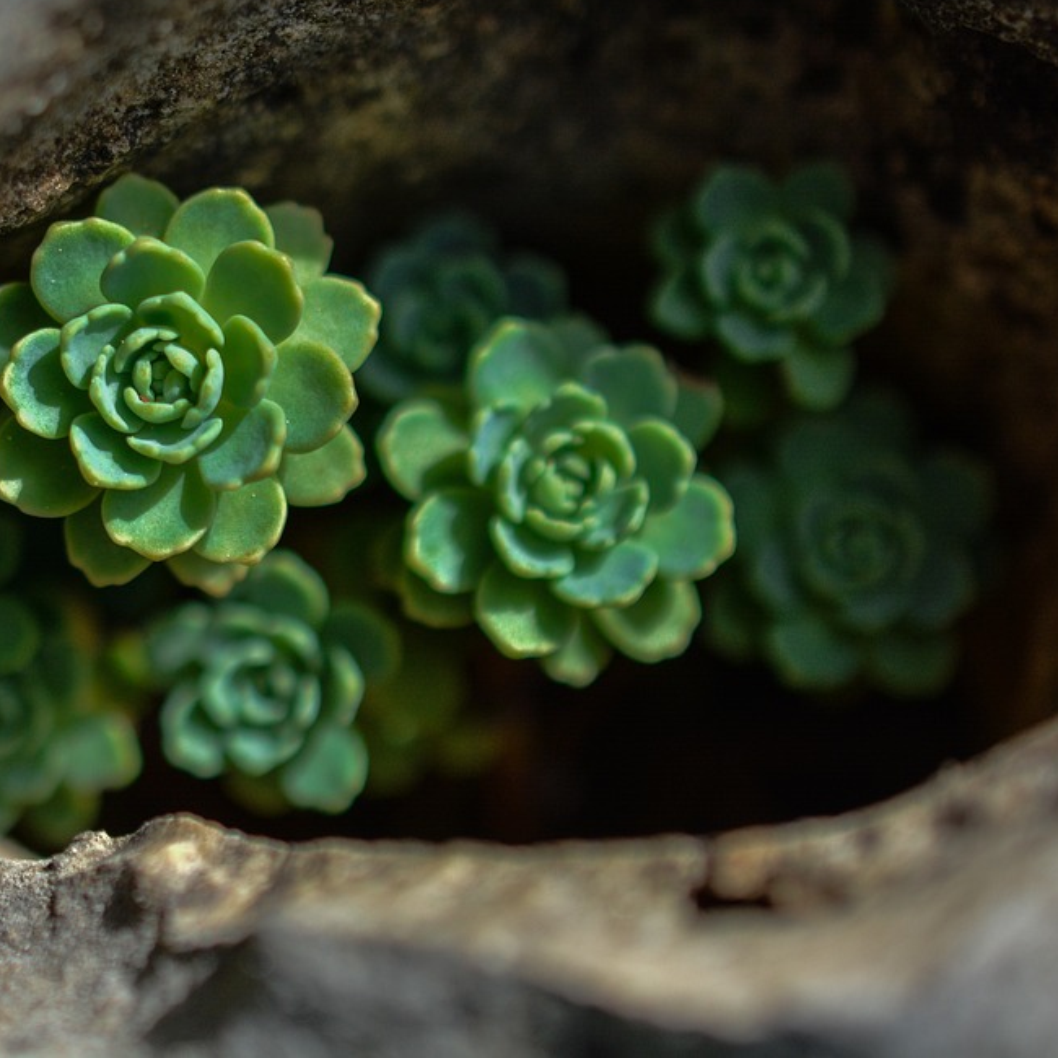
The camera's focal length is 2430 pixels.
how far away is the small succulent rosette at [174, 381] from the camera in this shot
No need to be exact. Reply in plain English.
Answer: The small succulent rosette at [174, 381] has a depth from the camera of 17 cm.
